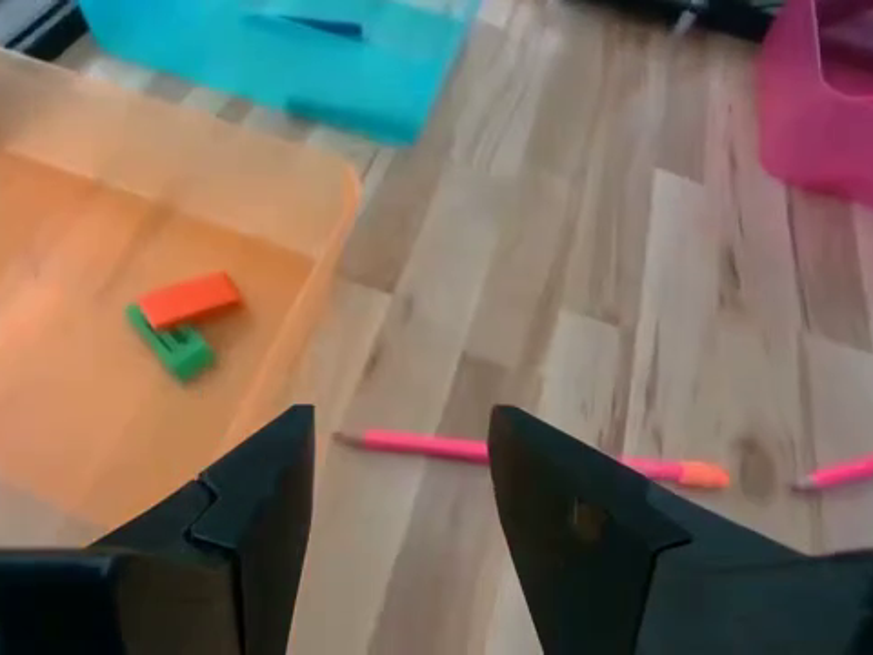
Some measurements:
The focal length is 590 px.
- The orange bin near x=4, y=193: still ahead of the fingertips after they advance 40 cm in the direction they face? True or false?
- False
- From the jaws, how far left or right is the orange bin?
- Left: 21.3 cm
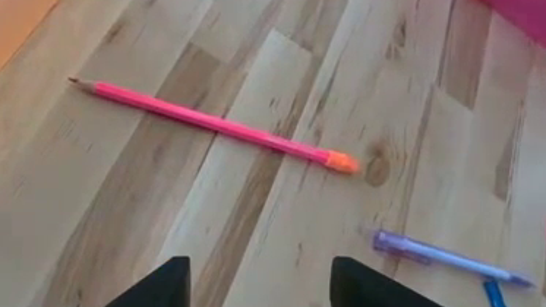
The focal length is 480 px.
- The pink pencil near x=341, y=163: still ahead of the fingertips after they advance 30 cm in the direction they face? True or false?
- False
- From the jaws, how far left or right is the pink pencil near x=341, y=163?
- Right: 6.4 cm
